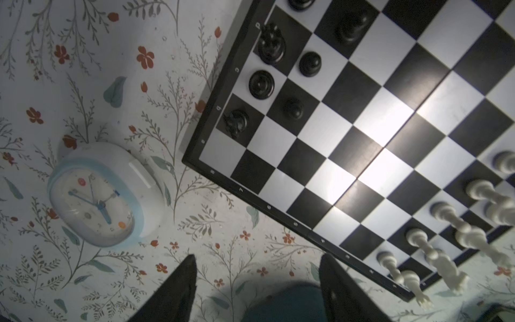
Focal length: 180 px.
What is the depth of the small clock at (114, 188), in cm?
18.2
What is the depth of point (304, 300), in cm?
20.5
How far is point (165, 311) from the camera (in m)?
0.06
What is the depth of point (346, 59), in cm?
13.1
